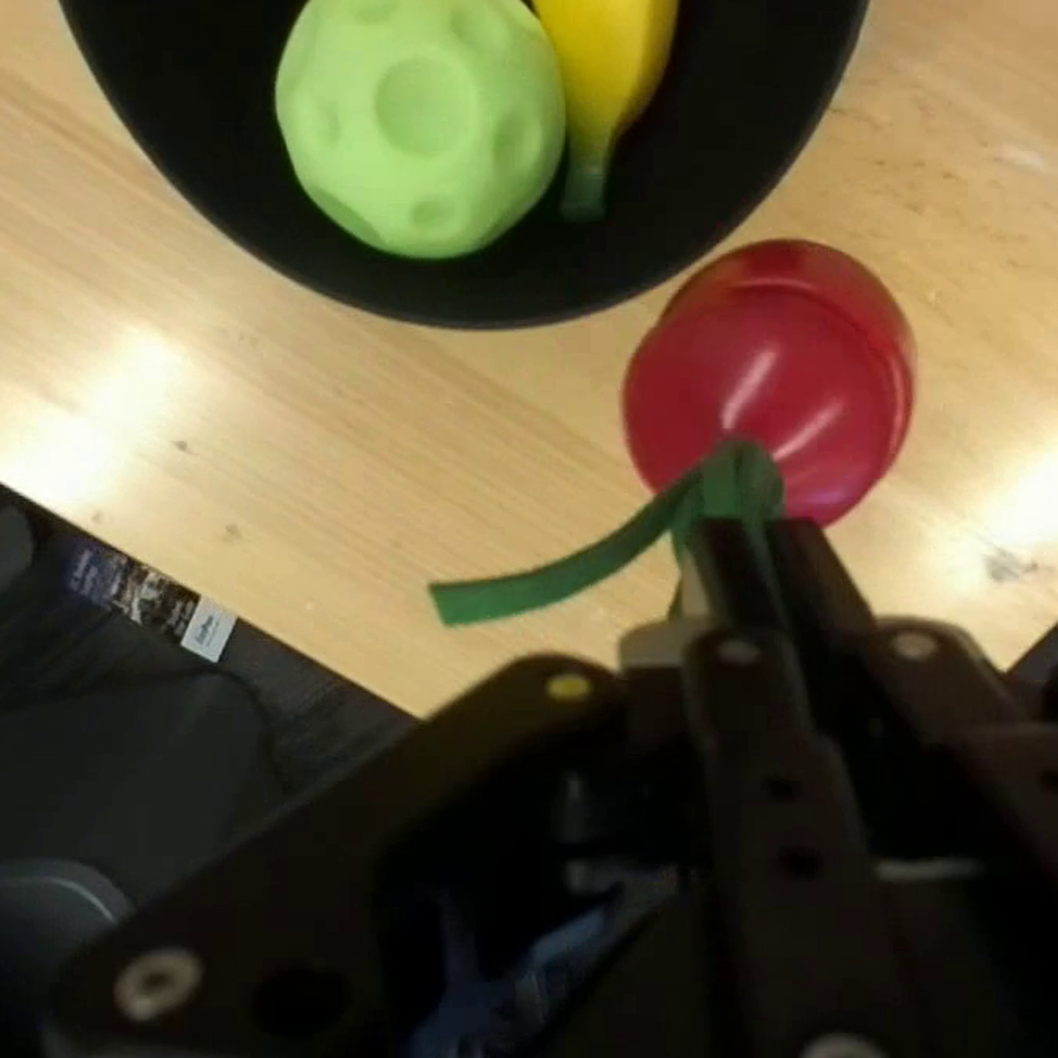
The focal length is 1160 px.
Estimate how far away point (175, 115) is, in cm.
25.9
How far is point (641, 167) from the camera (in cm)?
28.6
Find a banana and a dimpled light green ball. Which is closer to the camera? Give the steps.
Banana: pixel (622, 65), depth ≈ 26.1 cm
Dimpled light green ball: pixel (419, 84), depth ≈ 23.4 cm
Compare the depths: 23.4 < 26.1
Closer: dimpled light green ball
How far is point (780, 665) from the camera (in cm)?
11.6
